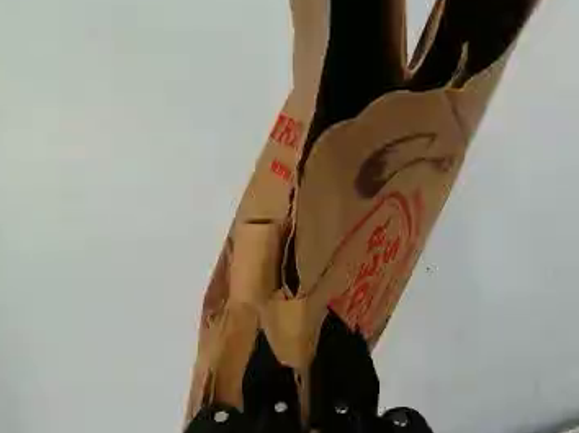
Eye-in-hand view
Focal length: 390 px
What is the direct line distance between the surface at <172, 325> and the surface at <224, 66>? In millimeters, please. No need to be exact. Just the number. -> 507
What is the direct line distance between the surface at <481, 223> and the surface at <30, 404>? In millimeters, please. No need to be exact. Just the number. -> 1016
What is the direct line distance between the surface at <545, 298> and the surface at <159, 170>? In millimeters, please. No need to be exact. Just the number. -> 736
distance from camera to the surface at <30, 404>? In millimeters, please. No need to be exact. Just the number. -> 865
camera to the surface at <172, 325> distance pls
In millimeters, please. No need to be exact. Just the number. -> 786
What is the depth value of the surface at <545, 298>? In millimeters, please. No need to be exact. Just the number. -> 638
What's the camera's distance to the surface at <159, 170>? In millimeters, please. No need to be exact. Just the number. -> 779
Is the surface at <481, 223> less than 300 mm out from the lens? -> No.
